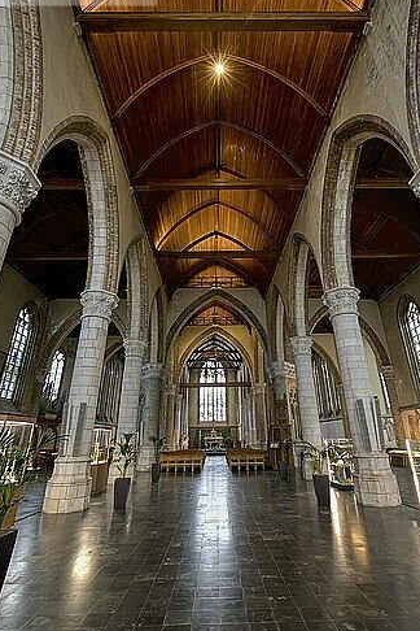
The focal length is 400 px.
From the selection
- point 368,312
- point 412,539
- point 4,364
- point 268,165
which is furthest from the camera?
point 368,312

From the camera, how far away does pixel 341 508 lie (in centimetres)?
762

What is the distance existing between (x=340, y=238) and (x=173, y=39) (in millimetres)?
5877

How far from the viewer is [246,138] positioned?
12300 mm

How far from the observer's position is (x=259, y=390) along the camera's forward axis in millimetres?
23694

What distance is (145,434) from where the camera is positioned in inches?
672

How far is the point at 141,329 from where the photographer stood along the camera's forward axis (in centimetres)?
1326

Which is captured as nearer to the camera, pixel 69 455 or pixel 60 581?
pixel 60 581

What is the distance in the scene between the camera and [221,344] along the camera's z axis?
37904 millimetres

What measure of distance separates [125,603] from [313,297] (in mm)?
18310

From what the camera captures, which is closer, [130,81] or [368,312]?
[130,81]

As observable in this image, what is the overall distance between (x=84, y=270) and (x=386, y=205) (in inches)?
509

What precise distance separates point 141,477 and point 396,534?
10.2 m

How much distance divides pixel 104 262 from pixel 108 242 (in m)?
0.52

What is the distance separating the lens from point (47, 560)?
4.84m

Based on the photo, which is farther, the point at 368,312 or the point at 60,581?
the point at 368,312

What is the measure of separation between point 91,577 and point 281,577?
6.28ft

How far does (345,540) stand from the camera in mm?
5376

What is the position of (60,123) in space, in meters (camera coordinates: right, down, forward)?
(-2.47, -3.17, 6.61)

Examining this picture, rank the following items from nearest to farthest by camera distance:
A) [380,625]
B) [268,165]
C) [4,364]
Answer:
[380,625] → [268,165] → [4,364]

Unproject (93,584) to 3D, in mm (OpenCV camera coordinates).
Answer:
(-1104, 2562, 3986)

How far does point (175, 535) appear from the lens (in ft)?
19.2

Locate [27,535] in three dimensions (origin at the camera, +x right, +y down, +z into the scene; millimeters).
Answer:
(-2641, 3182, 6064)
